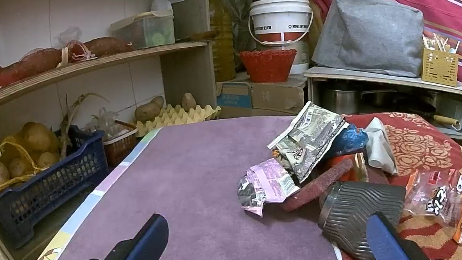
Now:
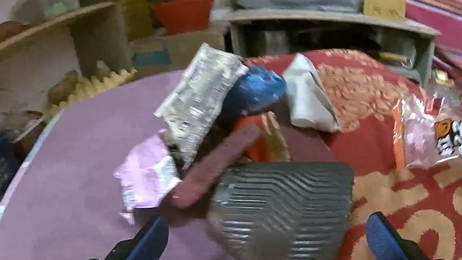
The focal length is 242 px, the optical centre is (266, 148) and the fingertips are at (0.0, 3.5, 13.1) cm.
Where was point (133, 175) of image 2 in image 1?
[262, 182]
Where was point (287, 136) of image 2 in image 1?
[368, 169]
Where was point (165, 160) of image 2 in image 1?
[285, 176]
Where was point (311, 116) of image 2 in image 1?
[381, 160]
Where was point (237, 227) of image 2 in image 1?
[338, 217]
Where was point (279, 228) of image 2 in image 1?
[363, 218]
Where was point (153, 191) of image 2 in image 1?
[277, 194]
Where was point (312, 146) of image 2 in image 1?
[381, 179]
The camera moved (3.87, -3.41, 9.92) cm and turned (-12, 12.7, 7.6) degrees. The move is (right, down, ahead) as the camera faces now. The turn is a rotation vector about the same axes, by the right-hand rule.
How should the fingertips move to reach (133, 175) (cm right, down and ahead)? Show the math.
Same point in image 1: (262, 182)
Lens distortion: too large to triangulate
Estimated depth: about 16.5 cm
Right of the camera: about -10.2 cm
Down from the camera: about 2.1 cm
From the fingertips = (right, down, depth) - fingertips = (-10.2, 2.1, 16.5) - (0.0, 3.5, 13.1) = (-10.2, -1.4, 3.4) cm
Between the fingers? no
